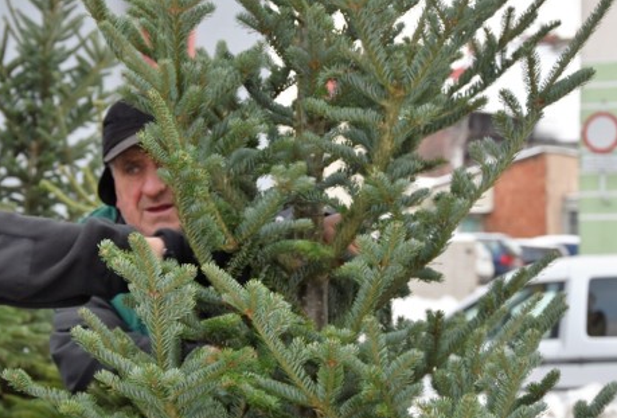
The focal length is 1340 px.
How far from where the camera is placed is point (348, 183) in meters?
2.11

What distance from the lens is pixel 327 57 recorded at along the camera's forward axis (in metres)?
2.11

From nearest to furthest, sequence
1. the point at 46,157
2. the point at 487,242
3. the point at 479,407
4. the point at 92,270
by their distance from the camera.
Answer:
the point at 479,407 → the point at 92,270 → the point at 46,157 → the point at 487,242

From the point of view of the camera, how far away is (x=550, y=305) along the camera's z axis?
7.53 feet

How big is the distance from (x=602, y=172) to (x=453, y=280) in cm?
711

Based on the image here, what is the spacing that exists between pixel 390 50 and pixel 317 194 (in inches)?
11.6

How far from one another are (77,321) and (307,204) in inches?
29.1

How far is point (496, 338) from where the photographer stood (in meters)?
2.15

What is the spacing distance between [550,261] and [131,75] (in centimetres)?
77

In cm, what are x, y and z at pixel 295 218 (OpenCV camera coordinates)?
(-2, 2, 221)

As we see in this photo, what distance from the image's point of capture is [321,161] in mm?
2184

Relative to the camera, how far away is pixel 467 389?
2.02 m

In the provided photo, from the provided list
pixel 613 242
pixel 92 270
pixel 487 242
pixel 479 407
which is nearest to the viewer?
pixel 479 407

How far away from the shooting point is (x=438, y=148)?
339 centimetres

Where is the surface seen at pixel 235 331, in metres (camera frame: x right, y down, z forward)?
(-0.11, 0.18, 2.01)

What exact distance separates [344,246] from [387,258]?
0.74 feet

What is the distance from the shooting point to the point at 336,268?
213 cm

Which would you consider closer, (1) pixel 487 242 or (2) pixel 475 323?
(2) pixel 475 323

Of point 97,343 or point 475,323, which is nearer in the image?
point 97,343

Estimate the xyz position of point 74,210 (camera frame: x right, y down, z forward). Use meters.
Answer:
(-1.01, 0.01, 5.74)

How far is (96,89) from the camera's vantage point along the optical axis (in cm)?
669

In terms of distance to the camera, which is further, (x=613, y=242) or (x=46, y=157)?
(x=613, y=242)

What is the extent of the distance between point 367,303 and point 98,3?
2.05 feet
